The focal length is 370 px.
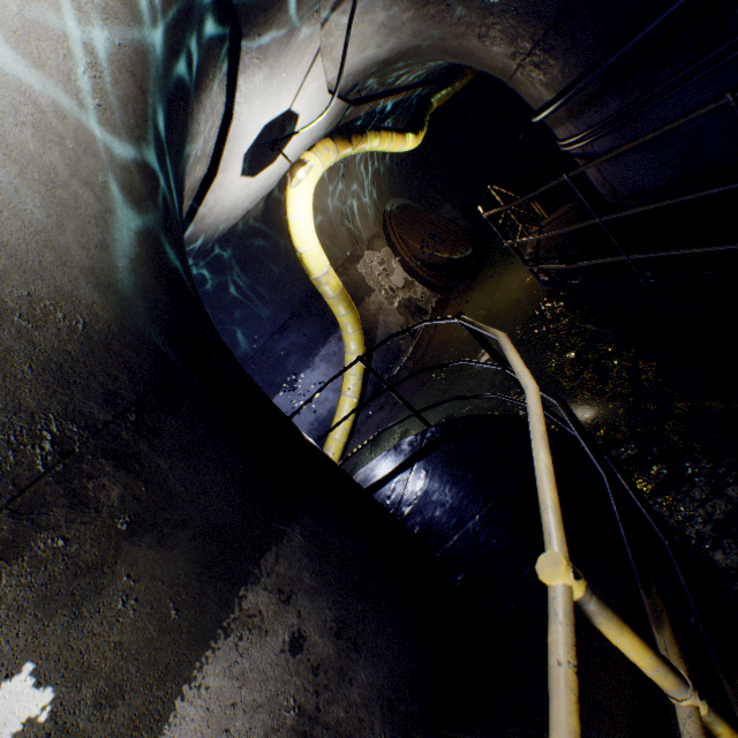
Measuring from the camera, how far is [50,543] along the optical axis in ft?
4.15

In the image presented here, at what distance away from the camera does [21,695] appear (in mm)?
1104

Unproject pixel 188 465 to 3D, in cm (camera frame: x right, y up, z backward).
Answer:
(-83, -44, -170)

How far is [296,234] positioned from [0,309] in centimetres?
485

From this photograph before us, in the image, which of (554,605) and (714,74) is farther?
(714,74)

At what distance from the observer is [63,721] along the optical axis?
1.14m

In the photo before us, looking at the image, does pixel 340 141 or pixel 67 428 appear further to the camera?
pixel 340 141

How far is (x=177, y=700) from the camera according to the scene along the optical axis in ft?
4.38

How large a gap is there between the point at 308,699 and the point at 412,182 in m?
12.9

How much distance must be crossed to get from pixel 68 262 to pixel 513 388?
16.9 ft

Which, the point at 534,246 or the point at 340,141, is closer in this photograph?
the point at 340,141

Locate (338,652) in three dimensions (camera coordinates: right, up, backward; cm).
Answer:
(-15, -137, -178)

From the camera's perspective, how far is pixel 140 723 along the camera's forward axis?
4.10ft

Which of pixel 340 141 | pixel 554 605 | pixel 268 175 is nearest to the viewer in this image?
pixel 554 605

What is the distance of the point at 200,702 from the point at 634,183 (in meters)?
6.00

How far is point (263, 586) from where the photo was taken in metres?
1.69

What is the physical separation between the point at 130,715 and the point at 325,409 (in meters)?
6.93

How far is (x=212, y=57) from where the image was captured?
9.14ft

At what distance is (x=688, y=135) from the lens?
139 inches

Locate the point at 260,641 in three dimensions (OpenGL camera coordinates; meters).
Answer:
(-0.47, -1.17, -1.58)

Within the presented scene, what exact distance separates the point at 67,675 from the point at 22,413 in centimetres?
87

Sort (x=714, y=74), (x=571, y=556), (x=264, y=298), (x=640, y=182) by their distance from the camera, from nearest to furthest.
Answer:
(x=571, y=556) → (x=714, y=74) → (x=640, y=182) → (x=264, y=298)

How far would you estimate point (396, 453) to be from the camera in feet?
15.4
